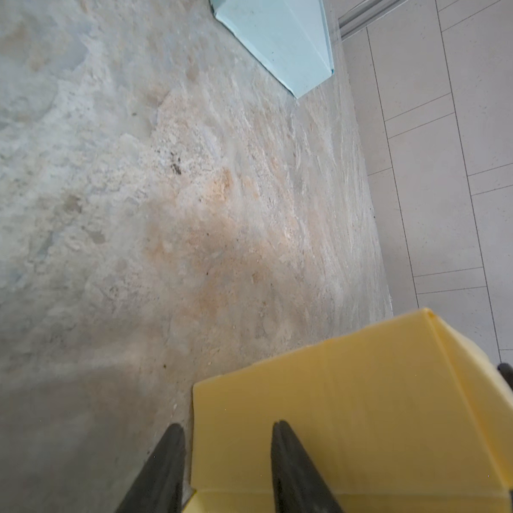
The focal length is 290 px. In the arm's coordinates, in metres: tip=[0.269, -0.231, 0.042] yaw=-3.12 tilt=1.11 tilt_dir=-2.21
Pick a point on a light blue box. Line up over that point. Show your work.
Light blue box: pixel (280, 29)
Going straight down, the gripper lands at: (152, 427)
Gap right in the picture ≈ 0.069 m
Gap up in the picture ≈ 0.262 m
Picture right, in the arm's axes = (cos(yaw), sin(yaw)) = (cos(-3.12), sin(-3.12)) = (-1.000, -0.022)
Picture up, in the arm's axes = (-sin(yaw), cos(yaw)) = (0.022, -1.000)
Move = gap right * picture right + gap up * picture up = 0.069 * (-1.000, -0.022) + 0.262 * (0.022, -1.000) = (-0.063, -0.264) m
New position = tip + move = (0.269, -0.231) + (-0.063, -0.264) = (0.206, -0.495) m
Length of the move = sqrt((-0.063)^2 + (-0.264)^2) = 0.271 m
Lined up already (within 0.02 m)? 0.271 >= 0.02, so no
